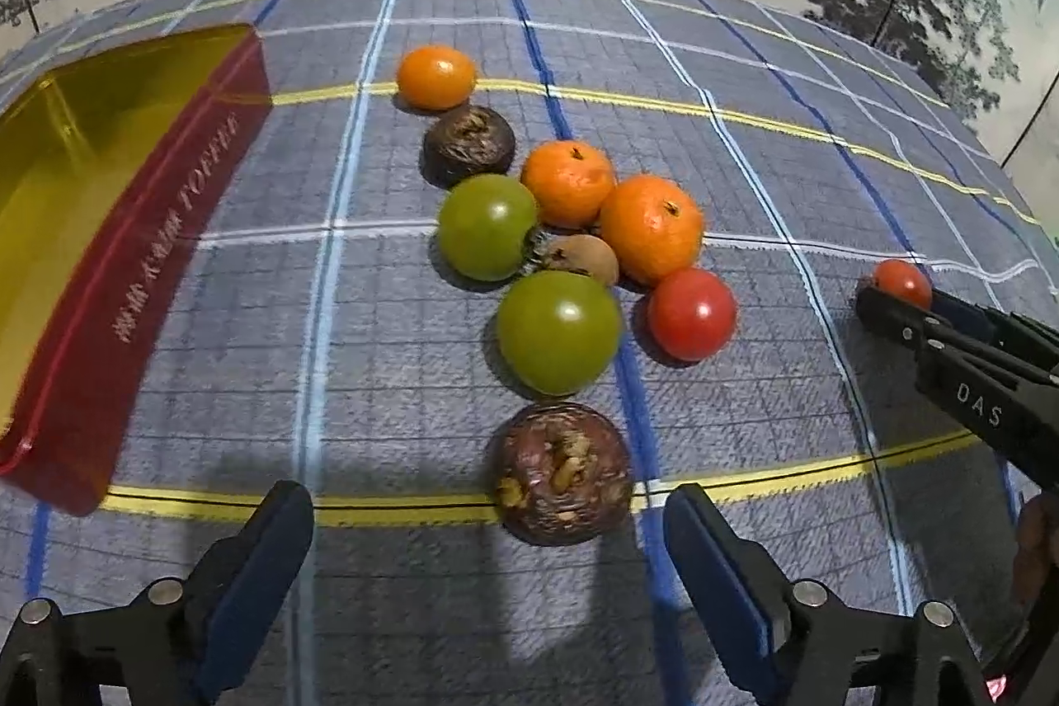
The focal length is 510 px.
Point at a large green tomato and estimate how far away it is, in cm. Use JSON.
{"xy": [556, 331], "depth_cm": 13.7}
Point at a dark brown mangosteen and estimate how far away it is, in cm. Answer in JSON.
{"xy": [562, 472], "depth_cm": 12.0}
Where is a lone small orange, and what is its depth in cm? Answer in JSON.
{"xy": [435, 77], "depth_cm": 21.6}
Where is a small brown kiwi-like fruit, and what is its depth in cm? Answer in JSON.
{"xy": [581, 259], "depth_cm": 16.1}
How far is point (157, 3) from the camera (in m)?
0.365
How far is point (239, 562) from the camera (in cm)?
7.4
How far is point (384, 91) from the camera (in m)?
0.247
